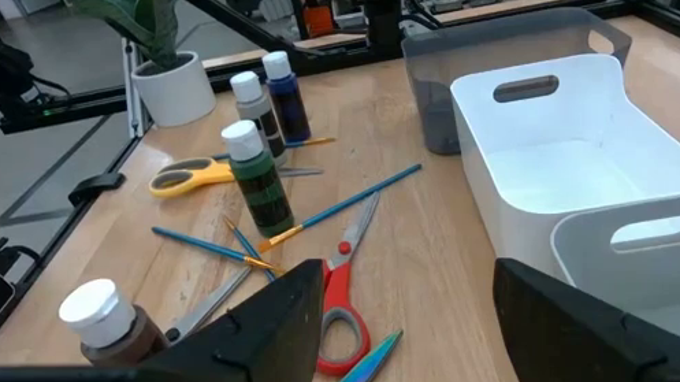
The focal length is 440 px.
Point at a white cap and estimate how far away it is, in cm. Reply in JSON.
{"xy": [96, 311], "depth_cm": 20.4}
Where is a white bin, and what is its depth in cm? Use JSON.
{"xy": [568, 154], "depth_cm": 39.6}
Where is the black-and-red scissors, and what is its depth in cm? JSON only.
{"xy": [340, 311], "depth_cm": 29.5}
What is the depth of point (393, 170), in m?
0.432
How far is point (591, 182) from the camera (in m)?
0.360
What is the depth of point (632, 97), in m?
0.462
